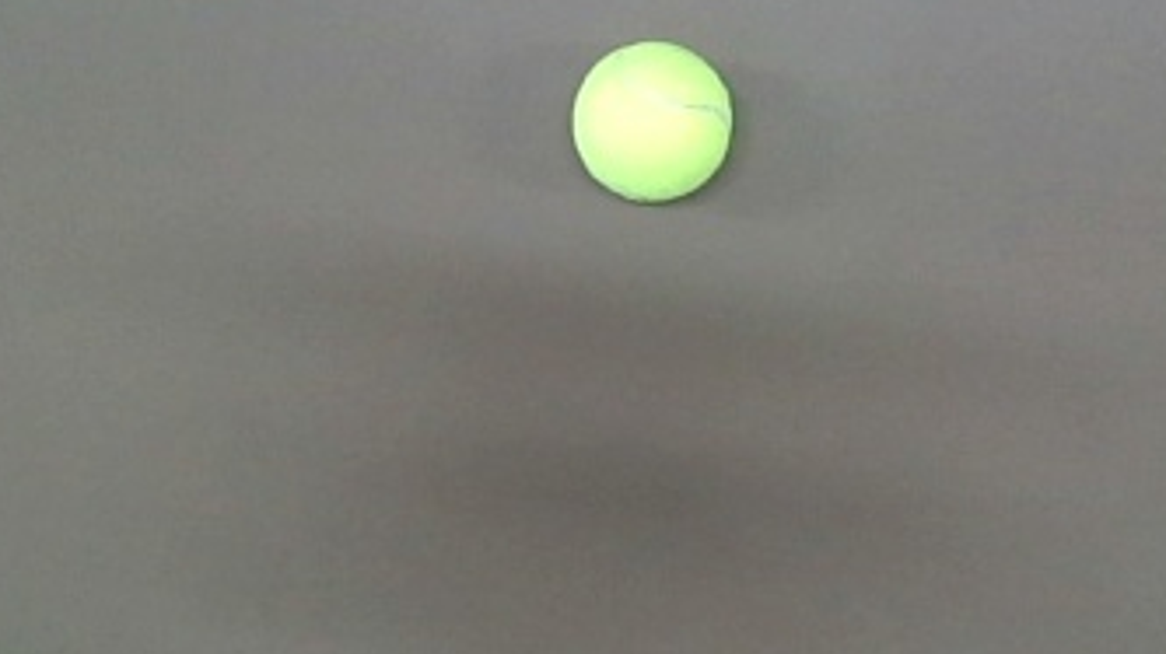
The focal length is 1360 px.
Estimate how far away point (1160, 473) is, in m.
0.621
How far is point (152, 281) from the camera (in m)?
0.615
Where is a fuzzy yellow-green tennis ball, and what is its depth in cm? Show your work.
Location: (653, 117)
Endpoints: (653, 43), (653, 201)
Apparent size = 201 - 43 = 158 px
Real size ≈ 6.4 cm
Distance = focal length × real size / apparent size = 1360 × 6.4 / 158 = 55.1 cm
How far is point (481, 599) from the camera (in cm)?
63.5
